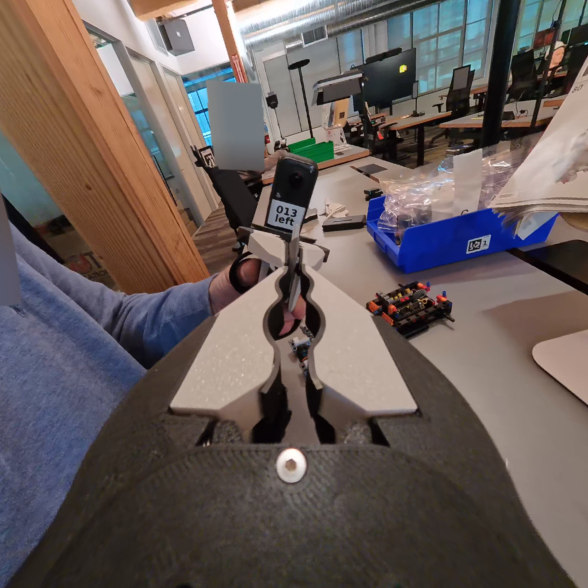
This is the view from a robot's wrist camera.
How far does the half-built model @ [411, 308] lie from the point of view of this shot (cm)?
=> 38.1
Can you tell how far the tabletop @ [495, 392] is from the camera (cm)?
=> 28.5
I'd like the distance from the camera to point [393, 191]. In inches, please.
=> 22.1
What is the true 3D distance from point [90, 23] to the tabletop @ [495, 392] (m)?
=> 4.440
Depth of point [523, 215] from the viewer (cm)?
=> 29.0
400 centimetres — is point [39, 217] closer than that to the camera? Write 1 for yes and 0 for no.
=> 1
